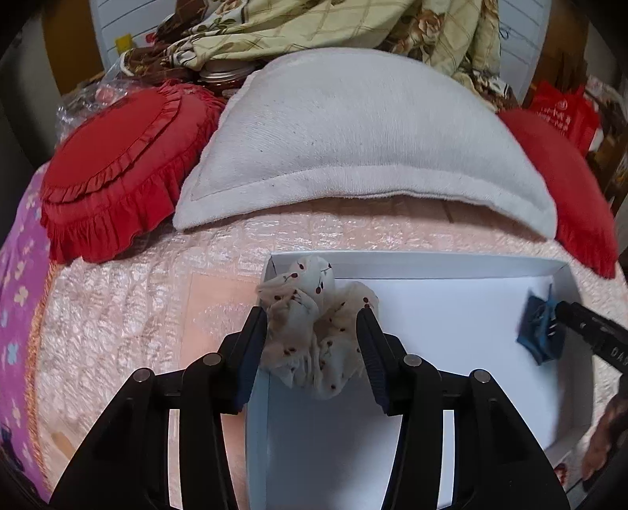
Please tell me whether point (489, 273) or point (345, 332) is farther from the camera.
point (489, 273)
What's the z-distance of point (135, 198) from the camera? I need it in cm.
around 17.2 cm
How far is point (401, 265) from me, looking through this camera? I need it in cm.
around 17.4 cm
Guess how far point (393, 365) is from the lens. I need it in cm.
around 7.5 cm
Point (225, 135): more than 29 cm from the lens or not? (yes/no)
no
camera to point (490, 403) distance pls
I need it in cm.
around 5.1 cm
I'd like to know the distance between point (401, 265) and point (489, 273). I need it in cm.
around 9.8 cm
